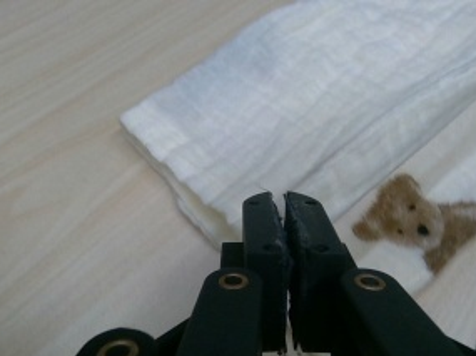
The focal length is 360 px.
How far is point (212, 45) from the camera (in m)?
0.211
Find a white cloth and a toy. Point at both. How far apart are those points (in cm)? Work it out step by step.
White cloth: pixel (299, 114), depth ~ 18.1 cm
Toy: pixel (430, 226), depth ~ 15.4 cm
Offset in the image plane ~ 7.5 cm
Depth offset = 18.1 - 15.4 = 2.7 cm
Total distance = sqrt(offset in the image plane**2 + depth offset**2) = sqrt(7.5**2 + 2.7**2) = 8.0 cm
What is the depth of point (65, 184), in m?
0.172
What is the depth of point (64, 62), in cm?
21.1
